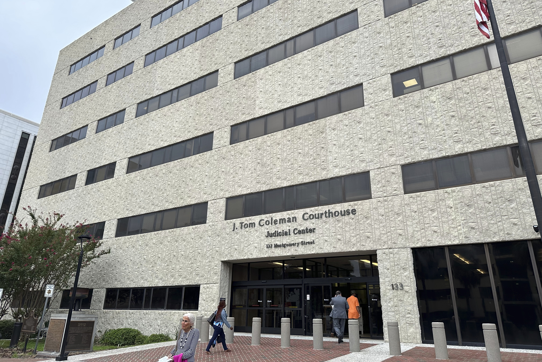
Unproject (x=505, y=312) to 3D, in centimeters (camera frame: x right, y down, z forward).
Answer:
(800, 447, 1207)

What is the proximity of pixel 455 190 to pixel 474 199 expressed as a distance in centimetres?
76

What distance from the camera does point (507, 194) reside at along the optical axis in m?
12.8

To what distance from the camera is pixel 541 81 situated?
1340cm

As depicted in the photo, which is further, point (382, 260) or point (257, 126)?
point (257, 126)

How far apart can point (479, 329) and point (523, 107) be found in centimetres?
840

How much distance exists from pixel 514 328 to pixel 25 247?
970 inches

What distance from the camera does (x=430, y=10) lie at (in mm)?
16656

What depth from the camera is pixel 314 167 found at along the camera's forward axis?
1773 centimetres

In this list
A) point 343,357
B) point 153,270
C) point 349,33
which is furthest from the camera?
point 153,270

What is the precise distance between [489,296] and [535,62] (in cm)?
908

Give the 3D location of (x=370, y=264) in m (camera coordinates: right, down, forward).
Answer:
(4.47, 3.72, 15.88)

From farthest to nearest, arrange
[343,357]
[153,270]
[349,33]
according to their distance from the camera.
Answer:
1. [153,270]
2. [349,33]
3. [343,357]

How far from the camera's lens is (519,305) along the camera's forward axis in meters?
11.9

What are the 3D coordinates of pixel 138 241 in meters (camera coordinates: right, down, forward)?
(-8.89, 4.03, 23.67)

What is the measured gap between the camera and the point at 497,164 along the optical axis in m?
13.4

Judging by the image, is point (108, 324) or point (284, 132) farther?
point (108, 324)

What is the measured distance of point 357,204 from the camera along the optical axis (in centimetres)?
1585

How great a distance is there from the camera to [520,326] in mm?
11773

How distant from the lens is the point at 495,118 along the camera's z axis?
13789 mm

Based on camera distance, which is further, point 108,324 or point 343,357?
point 108,324

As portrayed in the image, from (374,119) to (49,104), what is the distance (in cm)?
3536

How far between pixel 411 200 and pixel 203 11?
21.4 meters
